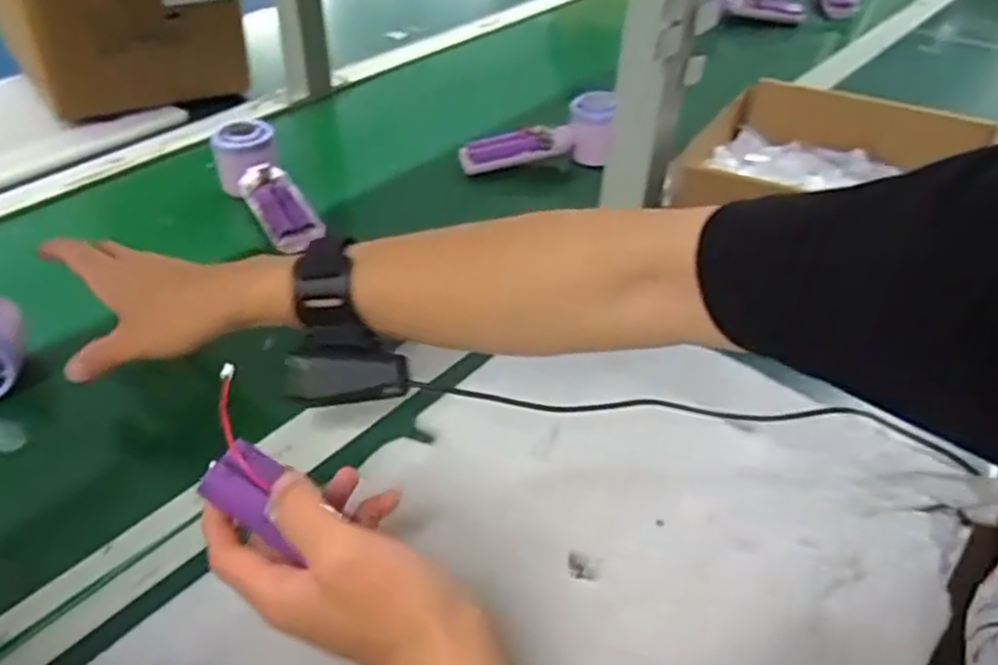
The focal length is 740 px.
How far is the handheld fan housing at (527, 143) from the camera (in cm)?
73.7
